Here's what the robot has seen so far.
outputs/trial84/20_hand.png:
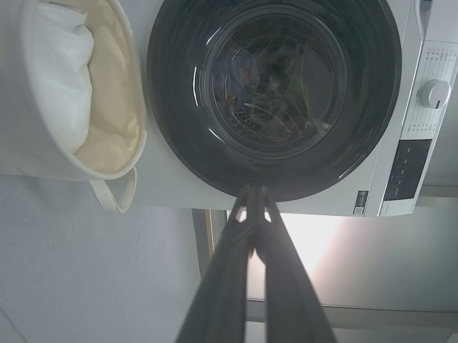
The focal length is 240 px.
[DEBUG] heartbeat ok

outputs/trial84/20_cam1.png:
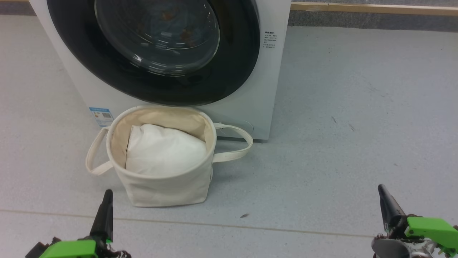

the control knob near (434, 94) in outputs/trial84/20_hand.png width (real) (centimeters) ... 5.7
